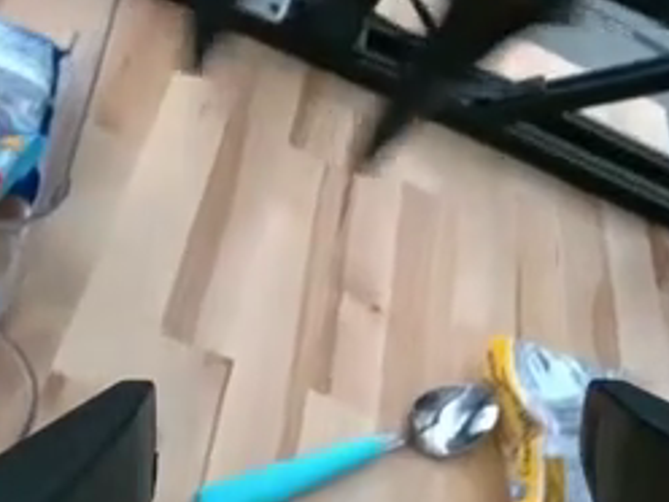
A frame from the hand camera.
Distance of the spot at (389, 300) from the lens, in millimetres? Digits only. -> 546
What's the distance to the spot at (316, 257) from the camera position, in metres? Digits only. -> 0.542
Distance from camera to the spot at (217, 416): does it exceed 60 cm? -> No.
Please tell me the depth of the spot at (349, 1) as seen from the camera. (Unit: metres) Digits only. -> 0.644
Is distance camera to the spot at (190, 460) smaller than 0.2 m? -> No.
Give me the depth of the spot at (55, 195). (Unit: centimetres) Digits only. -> 48.3
